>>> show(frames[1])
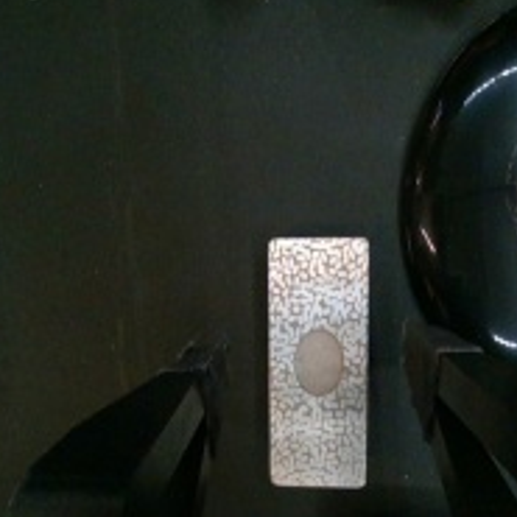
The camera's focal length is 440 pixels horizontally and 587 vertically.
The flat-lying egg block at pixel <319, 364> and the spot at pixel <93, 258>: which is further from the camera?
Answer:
The spot at pixel <93, 258>
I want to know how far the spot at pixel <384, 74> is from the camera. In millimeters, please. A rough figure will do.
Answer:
182 mm
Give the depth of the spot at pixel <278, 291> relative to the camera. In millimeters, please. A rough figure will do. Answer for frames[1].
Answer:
168 mm
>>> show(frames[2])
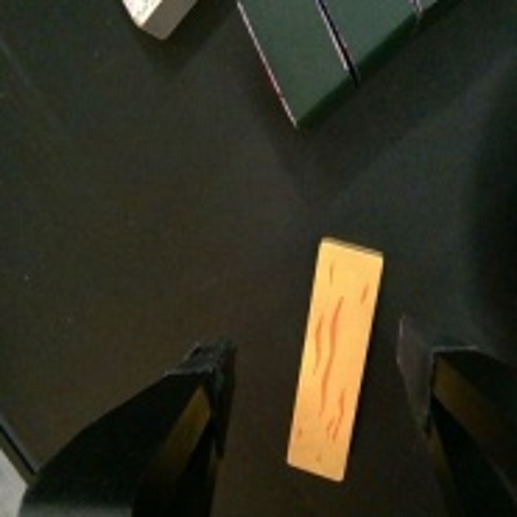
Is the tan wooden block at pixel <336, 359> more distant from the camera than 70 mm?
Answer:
Yes
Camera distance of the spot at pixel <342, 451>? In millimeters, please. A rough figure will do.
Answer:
183 mm
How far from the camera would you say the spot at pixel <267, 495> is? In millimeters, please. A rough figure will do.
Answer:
201 mm
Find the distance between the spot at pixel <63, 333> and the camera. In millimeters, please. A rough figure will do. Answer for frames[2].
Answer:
213 mm
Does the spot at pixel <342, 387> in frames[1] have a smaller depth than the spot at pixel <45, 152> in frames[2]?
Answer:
Yes
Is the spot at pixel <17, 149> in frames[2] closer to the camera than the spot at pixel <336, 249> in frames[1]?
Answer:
No
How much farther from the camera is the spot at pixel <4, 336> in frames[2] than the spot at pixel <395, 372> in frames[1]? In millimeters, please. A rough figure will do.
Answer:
39 mm
